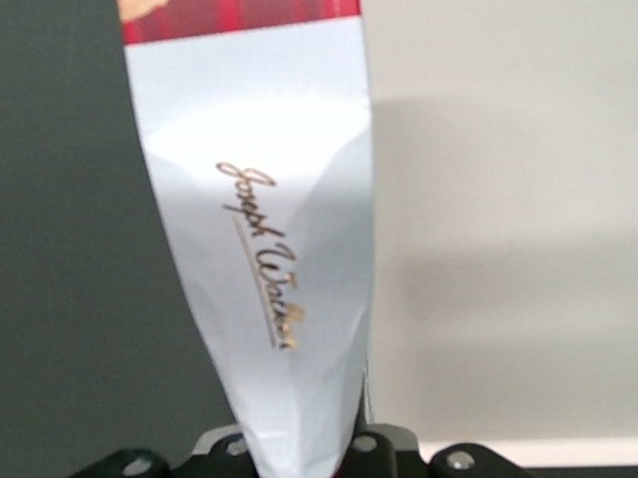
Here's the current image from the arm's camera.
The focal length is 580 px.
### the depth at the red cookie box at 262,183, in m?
About 0.093 meters from the camera.

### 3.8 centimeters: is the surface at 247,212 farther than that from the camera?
yes

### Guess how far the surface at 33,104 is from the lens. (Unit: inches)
Close to 12.1 inches.

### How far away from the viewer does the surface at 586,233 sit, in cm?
Roughly 27.9 centimeters from the viewpoint.

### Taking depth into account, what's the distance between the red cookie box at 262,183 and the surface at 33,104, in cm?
That's roughly 26.2 centimeters.

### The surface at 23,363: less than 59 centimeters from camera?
yes

